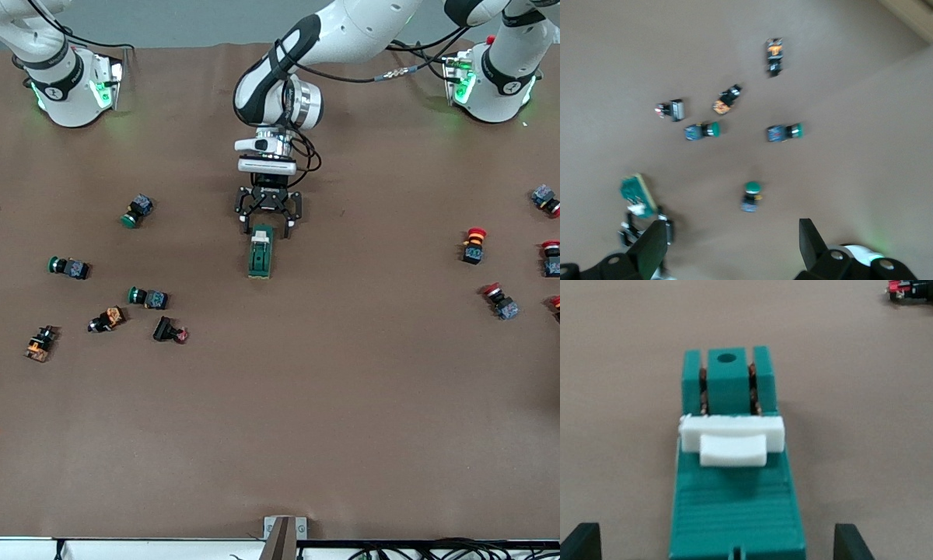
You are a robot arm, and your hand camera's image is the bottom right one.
sideways move to the white lever at <730, 440>	Right: 7 millimeters.
distance camera to the white lever at <730, 440>	140 millimeters.
